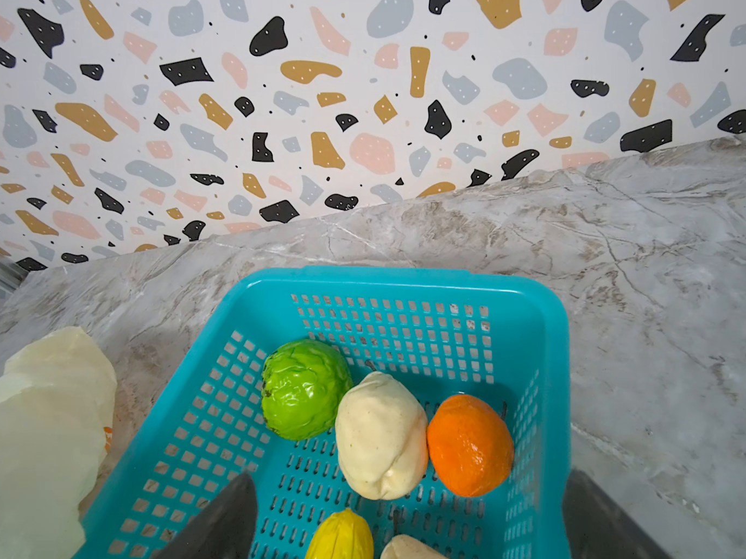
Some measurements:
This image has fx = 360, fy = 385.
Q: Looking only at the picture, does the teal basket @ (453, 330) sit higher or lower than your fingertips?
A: The teal basket @ (453, 330) is higher in the picture.
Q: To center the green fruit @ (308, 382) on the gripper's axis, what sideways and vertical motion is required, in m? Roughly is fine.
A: The in-plane displacement from the gripper axis to the green fruit @ (308, 382) amounts to 0.08 m to the left and 0.10 m down.
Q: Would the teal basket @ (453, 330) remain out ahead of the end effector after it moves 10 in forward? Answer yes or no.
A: no
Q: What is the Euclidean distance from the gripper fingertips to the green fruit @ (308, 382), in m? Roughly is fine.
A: It measures 0.20 m.
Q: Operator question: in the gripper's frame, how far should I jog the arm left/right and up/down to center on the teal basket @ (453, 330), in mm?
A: It's 34 mm to the right and 65 mm down in the gripper's frame.
